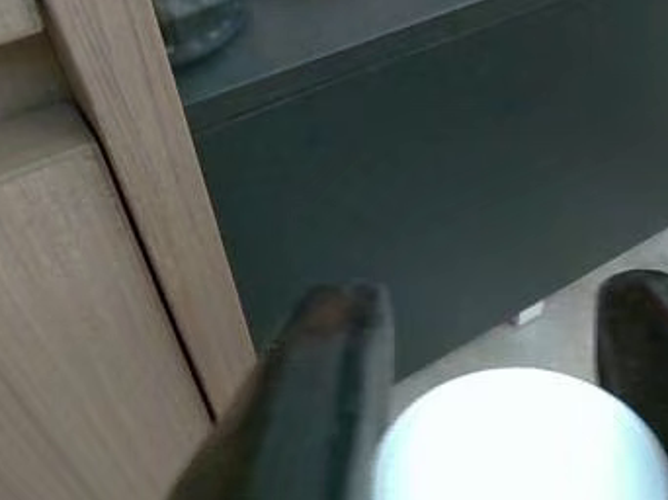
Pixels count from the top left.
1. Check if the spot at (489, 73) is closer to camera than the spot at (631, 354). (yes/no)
no
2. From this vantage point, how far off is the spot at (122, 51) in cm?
17 centimeters
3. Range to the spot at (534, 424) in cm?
8 centimeters
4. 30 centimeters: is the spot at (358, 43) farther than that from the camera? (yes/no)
yes
